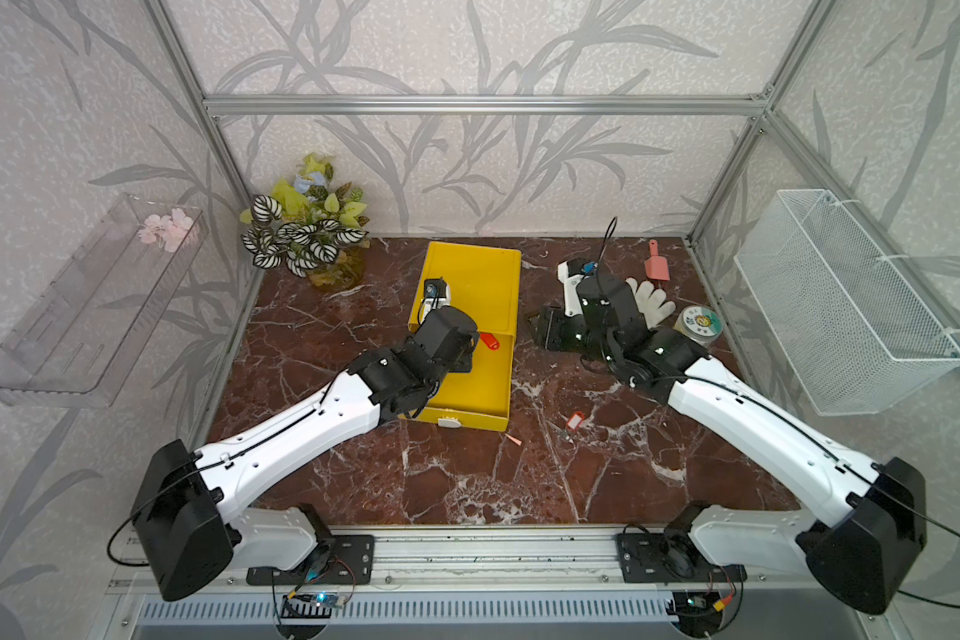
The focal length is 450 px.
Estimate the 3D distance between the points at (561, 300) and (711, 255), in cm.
45.9
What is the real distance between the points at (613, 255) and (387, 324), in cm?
61.3
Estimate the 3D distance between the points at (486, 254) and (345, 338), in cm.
39.0
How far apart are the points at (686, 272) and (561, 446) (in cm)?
58.4
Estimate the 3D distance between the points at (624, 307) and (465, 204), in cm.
69.7
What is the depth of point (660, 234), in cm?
126.2
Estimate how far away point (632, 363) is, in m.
0.553
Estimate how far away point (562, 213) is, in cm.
122.1
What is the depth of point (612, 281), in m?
0.589
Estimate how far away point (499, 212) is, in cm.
122.1
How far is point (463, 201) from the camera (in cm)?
119.2
